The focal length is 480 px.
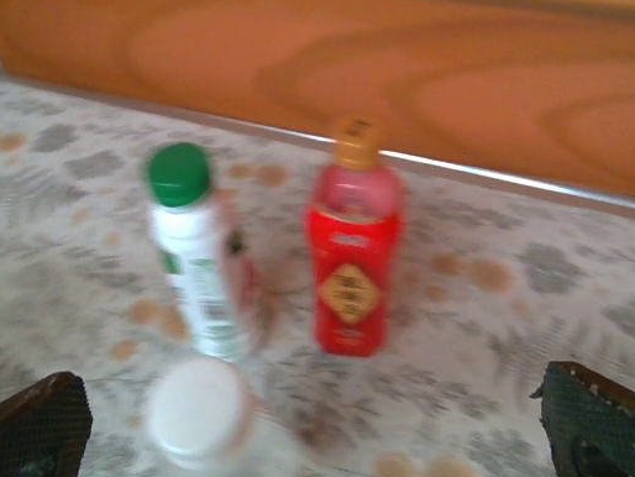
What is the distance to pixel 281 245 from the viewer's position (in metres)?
0.49

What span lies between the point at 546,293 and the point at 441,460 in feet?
0.61

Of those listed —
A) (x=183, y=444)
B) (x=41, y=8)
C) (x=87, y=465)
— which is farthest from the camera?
(x=41, y=8)

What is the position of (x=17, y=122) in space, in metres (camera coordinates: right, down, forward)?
(-0.411, -0.158, 0.641)

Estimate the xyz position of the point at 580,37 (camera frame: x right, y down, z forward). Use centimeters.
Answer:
(24.1, -18.4, 44.0)

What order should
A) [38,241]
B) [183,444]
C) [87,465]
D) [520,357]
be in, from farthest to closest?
1. [38,241]
2. [520,357]
3. [87,465]
4. [183,444]

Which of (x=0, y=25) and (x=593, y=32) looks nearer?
(x=593, y=32)

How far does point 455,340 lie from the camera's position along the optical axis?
41.9cm

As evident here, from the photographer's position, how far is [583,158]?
1.732 ft

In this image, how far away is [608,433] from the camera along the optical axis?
0.08 m

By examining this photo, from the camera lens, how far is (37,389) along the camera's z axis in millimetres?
81

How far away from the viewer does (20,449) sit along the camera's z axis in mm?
74

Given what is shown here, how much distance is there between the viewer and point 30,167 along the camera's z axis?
581 millimetres

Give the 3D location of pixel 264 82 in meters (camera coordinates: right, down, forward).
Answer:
(-0.066, -0.197, 0.601)

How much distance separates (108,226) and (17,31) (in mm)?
404

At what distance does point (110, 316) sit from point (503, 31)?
1.508ft

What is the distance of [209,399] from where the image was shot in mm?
171

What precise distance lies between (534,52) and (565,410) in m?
0.46

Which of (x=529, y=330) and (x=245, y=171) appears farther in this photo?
(x=245, y=171)

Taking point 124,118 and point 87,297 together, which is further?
point 124,118

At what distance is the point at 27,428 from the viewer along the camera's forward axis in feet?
0.25

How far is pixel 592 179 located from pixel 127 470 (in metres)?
0.54

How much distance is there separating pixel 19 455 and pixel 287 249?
416mm
